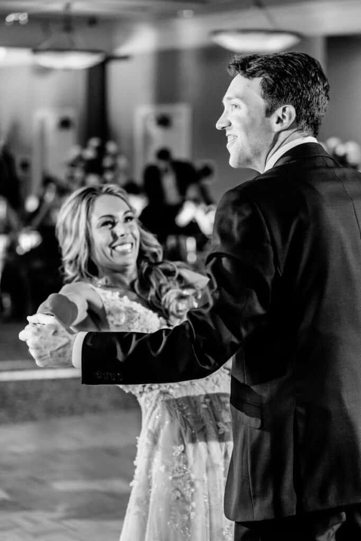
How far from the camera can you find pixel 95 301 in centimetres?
265

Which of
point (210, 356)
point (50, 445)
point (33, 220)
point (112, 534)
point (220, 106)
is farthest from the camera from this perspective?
point (220, 106)

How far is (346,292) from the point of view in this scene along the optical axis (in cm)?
168

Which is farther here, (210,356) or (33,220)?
(33,220)

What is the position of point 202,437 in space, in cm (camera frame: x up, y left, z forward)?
(-45, -6, 263)

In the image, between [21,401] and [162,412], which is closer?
[162,412]

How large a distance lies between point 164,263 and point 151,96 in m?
10.6

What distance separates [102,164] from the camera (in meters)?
10.7

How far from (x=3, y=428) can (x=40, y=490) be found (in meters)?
1.42

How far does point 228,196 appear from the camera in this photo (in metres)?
1.62

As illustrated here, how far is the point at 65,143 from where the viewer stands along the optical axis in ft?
46.0

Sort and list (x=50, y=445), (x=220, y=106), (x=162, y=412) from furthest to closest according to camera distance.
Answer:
(x=220, y=106) → (x=50, y=445) → (x=162, y=412)

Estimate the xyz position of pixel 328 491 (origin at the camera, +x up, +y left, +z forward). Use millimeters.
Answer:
(-372, -250, 1659)

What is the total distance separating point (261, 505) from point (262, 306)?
0.35 metres

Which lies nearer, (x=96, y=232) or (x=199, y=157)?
(x=96, y=232)

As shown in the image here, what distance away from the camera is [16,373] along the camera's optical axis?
589 centimetres

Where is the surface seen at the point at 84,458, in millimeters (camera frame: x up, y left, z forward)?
(-935, 478, 4898)

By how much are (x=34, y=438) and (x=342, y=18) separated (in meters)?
6.92

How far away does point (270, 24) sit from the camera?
11.2 meters

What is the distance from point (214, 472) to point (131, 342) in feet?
3.55

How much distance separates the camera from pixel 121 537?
2701 millimetres

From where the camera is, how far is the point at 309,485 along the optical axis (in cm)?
166

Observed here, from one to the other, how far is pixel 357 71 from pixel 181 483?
29.4ft
